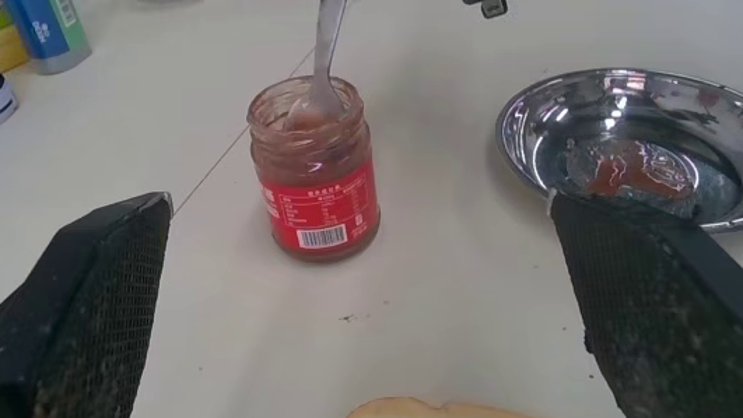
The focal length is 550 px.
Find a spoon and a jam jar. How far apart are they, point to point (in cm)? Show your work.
Spoon: pixel (321, 106), depth ≈ 26.8 cm
Jam jar: pixel (314, 167), depth ≈ 25.0 cm
Offset in the image plane ≈ 2.9 cm
Depth offset = 26.8 − 25.0 = 1.8 cm
Distance = √(offset in the image plane² + depth offset²) = √(2.9² + 1.8²) = 3.4 cm
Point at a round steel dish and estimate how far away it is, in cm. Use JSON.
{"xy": [666, 141], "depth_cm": 31.3}
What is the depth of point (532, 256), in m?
0.272
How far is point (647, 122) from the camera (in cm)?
32.3
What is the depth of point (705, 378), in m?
0.062
